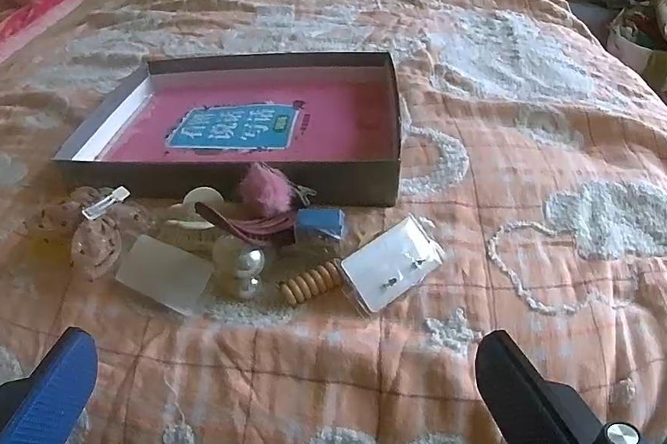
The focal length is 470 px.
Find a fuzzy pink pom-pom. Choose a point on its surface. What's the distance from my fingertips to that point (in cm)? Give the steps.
Where the fingertips would meet: at (290, 334), depth ≈ 12.9 cm
Fuzzy pink pom-pom: at (266, 191), depth ≈ 32.2 cm
Forward = object depth - fingertip depth = 32.2 - 12.9 = 19.3 cm
Right of the fingertips ≈ -1.5 cm
Down from the fingertips ≈ -4.6 cm
Distance = √(forward² + right² + down²) = √(19.3² + (-1.5)² + (-4.6)²) = 19.9 cm
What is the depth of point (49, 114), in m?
0.54
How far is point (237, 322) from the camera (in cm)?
29.5
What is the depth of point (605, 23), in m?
1.35
